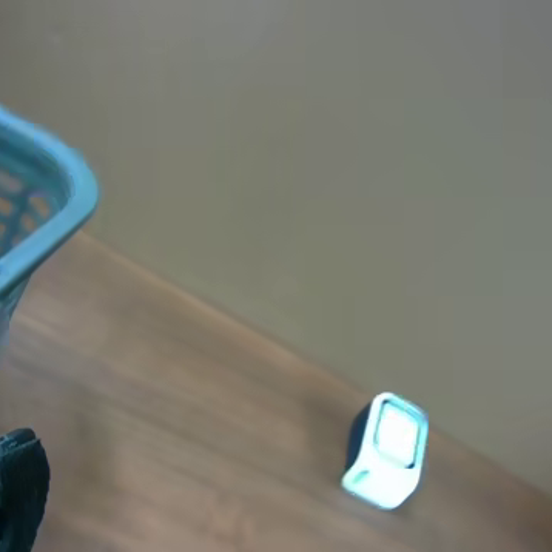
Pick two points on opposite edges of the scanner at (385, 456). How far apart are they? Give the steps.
Real size ≈ 14.6 cm
Endpoints: (376, 504), (397, 395)
Size in the image = √((397 − 376)² + (504 − 395)²) = 111 px
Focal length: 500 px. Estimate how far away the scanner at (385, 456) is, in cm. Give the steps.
Distance from the camera = focal length × real size / size in the image = 500 × 14.6 / 111 = 65.8 cm
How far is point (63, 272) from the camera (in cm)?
67.9
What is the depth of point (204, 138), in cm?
64.7
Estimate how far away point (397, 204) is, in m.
0.655
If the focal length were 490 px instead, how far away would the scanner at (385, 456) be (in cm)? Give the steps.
Distance from the camera = focal length × real size / size in the image = 490 × 14.6 / 111 = 64.5 cm
